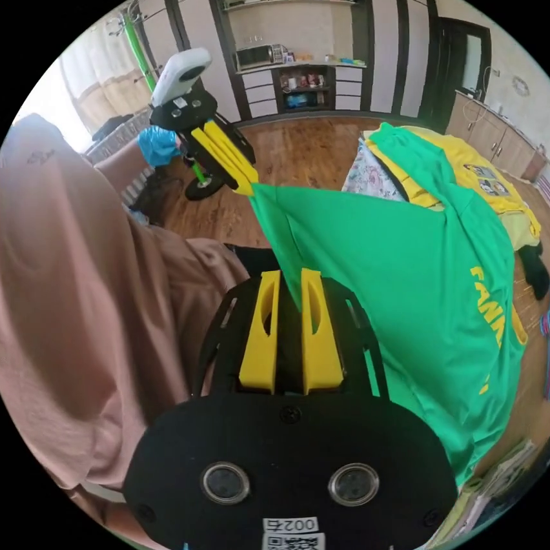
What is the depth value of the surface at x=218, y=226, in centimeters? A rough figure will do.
127 cm.
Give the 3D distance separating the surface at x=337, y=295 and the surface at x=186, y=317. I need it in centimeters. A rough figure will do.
14 cm.
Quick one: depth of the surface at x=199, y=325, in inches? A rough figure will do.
7 in.
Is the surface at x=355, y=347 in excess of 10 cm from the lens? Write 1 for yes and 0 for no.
0
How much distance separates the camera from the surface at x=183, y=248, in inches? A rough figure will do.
9 in.
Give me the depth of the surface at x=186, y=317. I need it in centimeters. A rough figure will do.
16 cm.
